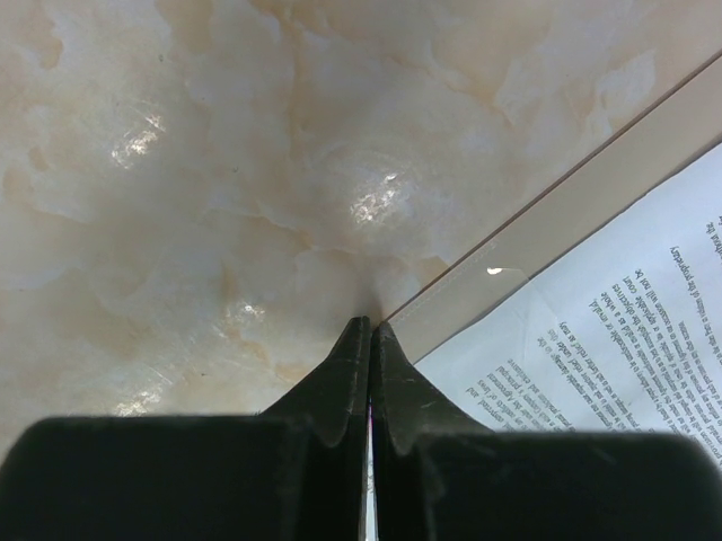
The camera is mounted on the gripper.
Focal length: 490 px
What depth does the camera see the surface at (263, 215) at? Answer: The camera is 5.0 inches from the surface at (263, 215).
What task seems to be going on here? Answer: The gripper seems to be handling a folder or sleeve with printed pages in it.
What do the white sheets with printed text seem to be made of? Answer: Paper
distance from camera to the file at (693, 304)? Answer: The file at (693, 304) sits about 6.9 inches away.
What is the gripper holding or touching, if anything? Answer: Its black fingertips are at the edge of a folder or sleeve with printed pages, and seem to be touching or gripping it.
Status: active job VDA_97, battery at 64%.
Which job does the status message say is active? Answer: The active job is VDA_97.
